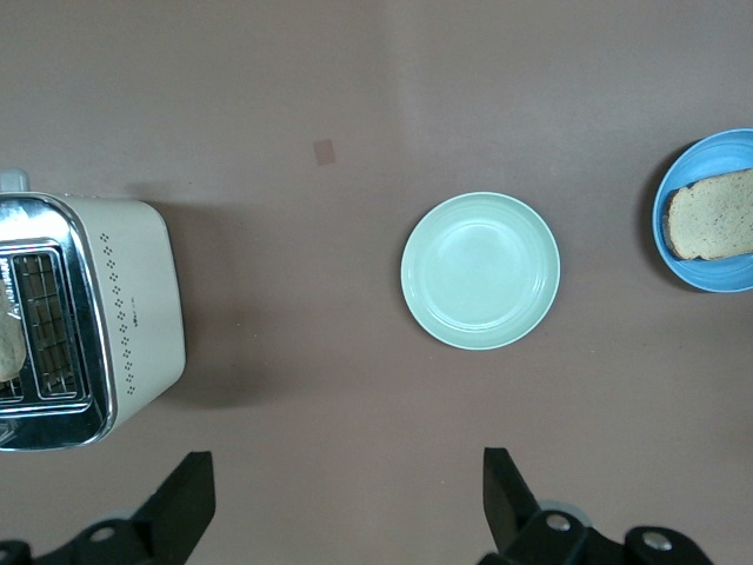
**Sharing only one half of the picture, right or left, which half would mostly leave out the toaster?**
Right.

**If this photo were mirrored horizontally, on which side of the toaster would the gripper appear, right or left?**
Left.

